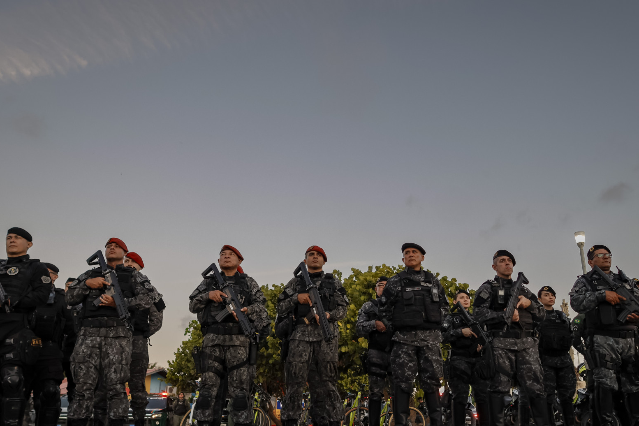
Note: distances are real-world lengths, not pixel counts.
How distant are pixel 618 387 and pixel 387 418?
462 centimetres

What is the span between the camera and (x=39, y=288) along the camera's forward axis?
7135 mm

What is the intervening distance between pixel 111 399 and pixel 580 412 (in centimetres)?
796

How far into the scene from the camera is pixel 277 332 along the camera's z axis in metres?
7.45

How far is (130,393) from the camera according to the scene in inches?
333

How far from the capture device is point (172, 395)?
16.7m

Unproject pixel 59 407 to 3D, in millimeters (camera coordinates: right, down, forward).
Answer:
(-3253, 2437, 7855)

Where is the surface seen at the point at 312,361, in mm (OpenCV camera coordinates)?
(-85, 1765, 7373)

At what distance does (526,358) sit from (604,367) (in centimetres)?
87

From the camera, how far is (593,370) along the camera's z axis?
7154mm

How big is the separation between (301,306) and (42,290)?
2919 millimetres

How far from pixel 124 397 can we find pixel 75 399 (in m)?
0.51

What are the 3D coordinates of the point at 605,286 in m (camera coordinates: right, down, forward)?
(3.40, 0.88, 7.30)

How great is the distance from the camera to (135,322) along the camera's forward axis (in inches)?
322

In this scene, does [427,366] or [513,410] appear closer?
[427,366]

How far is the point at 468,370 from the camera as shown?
29.1 ft

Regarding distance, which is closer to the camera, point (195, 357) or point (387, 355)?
point (195, 357)

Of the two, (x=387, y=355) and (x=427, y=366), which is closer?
(x=427, y=366)

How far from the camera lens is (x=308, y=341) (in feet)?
23.8

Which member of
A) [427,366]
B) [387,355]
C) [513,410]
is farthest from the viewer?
[513,410]

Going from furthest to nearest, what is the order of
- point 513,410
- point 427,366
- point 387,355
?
1. point 513,410
2. point 387,355
3. point 427,366

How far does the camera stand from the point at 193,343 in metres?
30.7

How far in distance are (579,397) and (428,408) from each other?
18.6 feet
